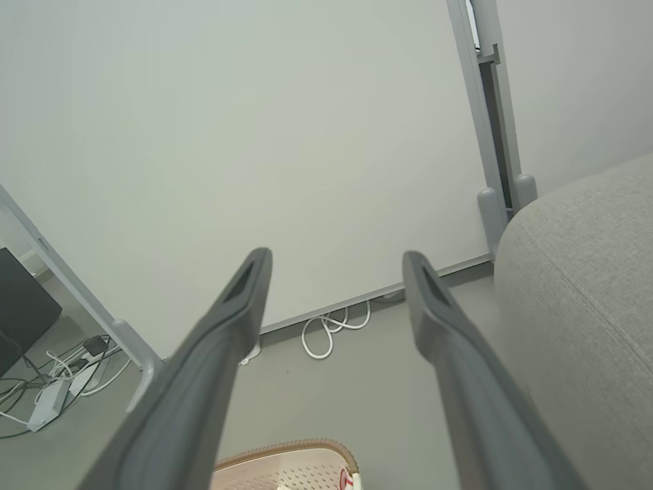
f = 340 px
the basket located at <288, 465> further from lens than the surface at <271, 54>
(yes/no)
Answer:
no
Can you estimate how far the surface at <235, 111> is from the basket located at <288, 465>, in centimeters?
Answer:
Straight line: 60.3 centimeters.
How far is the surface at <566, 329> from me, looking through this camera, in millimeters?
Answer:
About 277 millimeters from the camera.
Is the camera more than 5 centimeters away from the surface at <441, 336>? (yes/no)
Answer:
yes
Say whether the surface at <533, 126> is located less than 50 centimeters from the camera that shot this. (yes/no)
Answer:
no
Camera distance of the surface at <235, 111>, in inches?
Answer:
The depth is 24.5 inches.
